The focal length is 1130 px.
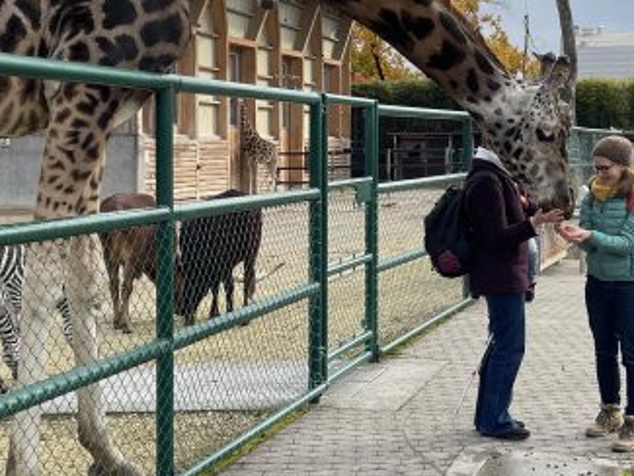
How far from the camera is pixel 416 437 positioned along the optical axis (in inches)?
241

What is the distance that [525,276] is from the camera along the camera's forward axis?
19.6ft

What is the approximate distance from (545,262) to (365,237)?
6.49m

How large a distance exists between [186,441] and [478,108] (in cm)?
236

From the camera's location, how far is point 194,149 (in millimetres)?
20138

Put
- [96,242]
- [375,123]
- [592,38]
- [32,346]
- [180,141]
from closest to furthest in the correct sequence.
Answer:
[32,346], [96,242], [375,123], [180,141], [592,38]

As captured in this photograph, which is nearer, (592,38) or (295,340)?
(295,340)

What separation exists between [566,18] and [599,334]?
62.0ft

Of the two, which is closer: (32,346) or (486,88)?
(32,346)

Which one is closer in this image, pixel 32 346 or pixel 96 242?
pixel 32 346

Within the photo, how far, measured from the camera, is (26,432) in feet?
15.3

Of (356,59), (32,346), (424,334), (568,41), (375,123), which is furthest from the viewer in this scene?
(356,59)

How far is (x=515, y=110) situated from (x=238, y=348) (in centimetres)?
395

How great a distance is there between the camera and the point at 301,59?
85.5 feet

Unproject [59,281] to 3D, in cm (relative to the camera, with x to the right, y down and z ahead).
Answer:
(-108, 18, 482)

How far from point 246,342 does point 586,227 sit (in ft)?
12.3

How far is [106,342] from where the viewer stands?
9.03 meters

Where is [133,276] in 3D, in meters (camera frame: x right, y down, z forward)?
(-1.45, 0.30, 9.05)

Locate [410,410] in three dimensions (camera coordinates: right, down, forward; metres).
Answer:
(0.56, 1.03, 6.76)

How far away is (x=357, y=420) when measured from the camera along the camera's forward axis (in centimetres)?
653

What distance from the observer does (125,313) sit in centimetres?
930

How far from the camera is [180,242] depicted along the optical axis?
891cm

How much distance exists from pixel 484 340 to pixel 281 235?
2.04m
